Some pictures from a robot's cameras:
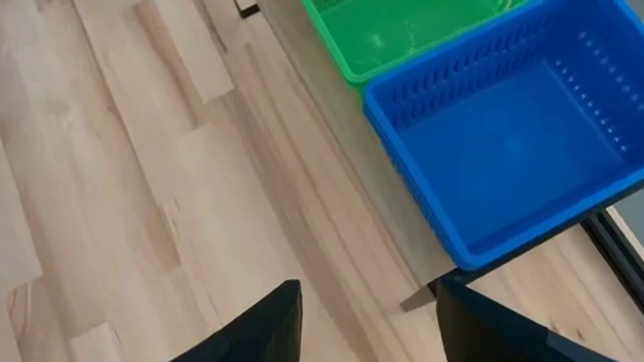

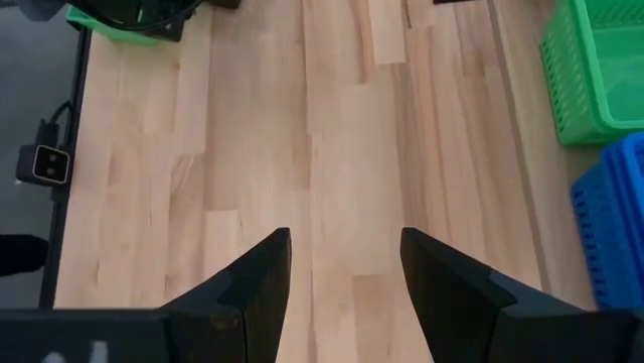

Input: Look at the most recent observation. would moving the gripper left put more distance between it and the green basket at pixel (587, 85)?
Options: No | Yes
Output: Yes
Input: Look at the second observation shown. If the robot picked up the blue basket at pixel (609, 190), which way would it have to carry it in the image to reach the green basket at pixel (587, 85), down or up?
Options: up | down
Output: up
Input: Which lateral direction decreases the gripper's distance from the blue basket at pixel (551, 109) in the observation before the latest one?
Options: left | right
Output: right
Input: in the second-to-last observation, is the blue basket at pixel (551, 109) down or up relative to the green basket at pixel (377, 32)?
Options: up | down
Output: down
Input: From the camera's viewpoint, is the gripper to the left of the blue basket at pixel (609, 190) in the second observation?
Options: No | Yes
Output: Yes
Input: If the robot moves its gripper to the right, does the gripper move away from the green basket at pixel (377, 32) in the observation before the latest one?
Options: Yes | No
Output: No
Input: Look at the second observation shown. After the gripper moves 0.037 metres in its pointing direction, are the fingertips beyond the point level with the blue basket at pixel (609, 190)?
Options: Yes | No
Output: No
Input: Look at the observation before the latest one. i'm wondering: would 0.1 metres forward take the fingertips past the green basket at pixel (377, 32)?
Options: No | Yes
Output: No
